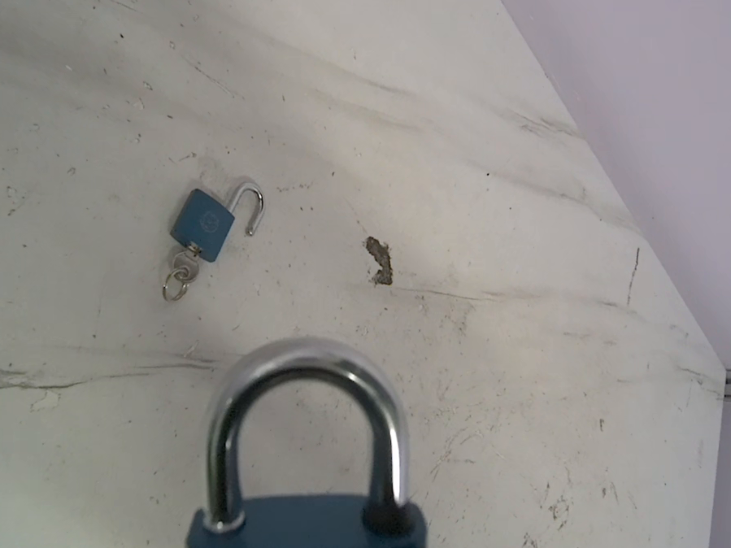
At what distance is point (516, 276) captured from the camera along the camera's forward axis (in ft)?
1.501

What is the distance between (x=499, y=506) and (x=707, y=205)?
39.0 cm

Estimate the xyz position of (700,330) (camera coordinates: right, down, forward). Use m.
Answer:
(0.410, 0.067, 0.726)

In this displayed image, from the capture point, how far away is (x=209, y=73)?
281 millimetres

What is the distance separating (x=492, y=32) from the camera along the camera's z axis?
0.473 metres

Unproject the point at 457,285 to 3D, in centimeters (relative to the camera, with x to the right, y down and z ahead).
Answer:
(6.3, 0.8, 40.3)

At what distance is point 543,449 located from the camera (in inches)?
17.88

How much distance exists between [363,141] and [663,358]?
466mm

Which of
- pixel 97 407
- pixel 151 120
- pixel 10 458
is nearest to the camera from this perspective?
pixel 10 458

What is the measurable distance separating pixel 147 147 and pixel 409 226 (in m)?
0.181

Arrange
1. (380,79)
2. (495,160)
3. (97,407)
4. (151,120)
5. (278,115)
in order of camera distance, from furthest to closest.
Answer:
(495,160), (380,79), (278,115), (151,120), (97,407)

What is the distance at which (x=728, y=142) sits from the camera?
0.543 m

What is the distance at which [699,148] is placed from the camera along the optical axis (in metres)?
0.558

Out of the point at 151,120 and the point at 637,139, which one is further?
the point at 637,139

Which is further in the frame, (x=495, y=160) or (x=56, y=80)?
(x=495, y=160)

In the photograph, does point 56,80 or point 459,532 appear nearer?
point 56,80

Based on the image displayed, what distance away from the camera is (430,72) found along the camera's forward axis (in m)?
0.411

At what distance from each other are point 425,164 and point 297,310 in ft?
0.498

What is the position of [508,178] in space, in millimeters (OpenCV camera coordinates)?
(114, -73, 465)

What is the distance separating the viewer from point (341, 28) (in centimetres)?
35.3

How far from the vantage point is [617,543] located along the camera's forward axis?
1.708 ft

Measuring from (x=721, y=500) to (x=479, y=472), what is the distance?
0.501 meters

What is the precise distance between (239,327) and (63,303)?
8.5cm
